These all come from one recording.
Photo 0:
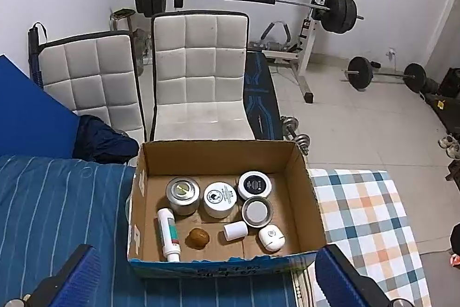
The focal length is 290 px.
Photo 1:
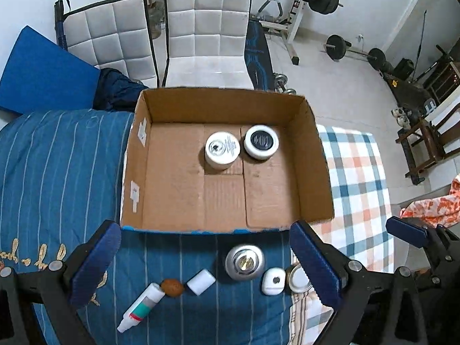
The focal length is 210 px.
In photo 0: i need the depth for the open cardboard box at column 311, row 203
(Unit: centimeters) Approximately 51.3 cm.
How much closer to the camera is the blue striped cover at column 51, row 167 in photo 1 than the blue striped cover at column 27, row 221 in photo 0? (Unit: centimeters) 14.2 cm.
